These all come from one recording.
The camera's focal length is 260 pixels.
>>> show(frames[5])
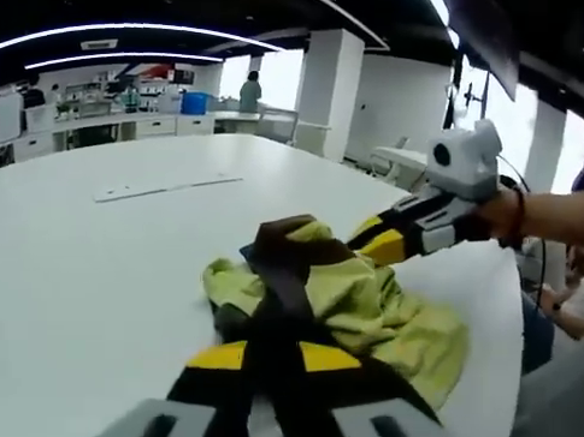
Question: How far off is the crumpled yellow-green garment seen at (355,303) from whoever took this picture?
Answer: The camera is 15.5 centimetres from the crumpled yellow-green garment seen at (355,303).

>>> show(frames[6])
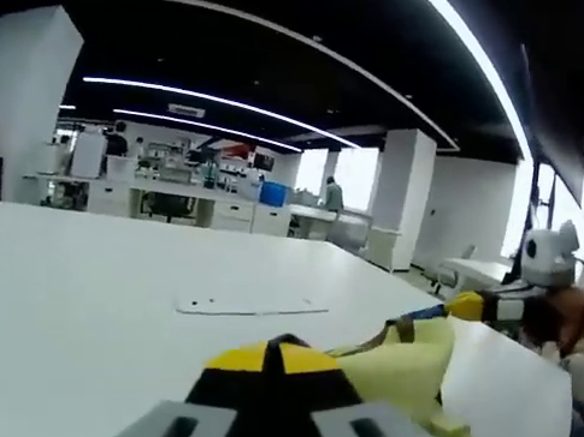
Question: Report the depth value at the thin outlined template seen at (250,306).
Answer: It's about 42.5 centimetres away.

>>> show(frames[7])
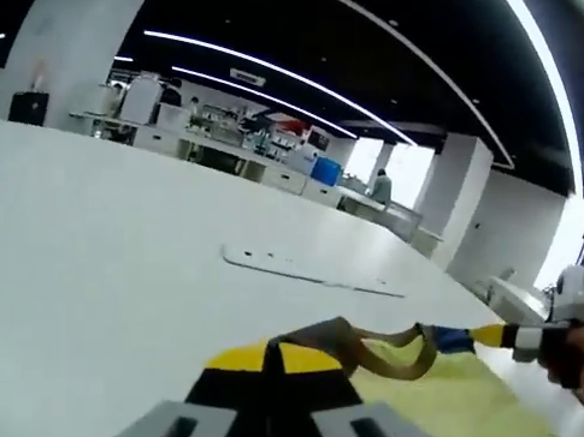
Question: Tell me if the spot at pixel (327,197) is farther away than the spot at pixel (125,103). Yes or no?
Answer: Yes

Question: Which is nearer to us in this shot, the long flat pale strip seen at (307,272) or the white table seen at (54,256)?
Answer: Looks like the white table.

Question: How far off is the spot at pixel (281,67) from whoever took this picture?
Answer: 417.2 centimetres.

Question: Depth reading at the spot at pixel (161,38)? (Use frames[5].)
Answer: Roughly 421.0 centimetres from the viewpoint.

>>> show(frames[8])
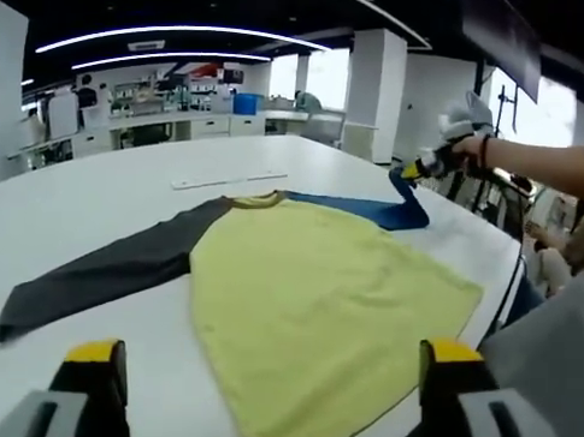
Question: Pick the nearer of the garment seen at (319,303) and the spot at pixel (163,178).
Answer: That's the garment seen at (319,303).

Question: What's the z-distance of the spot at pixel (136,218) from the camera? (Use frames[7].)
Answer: The camera is 27.5 centimetres from the spot at pixel (136,218).

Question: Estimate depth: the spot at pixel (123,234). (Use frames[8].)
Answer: About 33.9 centimetres.

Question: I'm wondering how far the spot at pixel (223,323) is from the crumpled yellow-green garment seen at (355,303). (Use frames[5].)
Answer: About 8.4 centimetres.

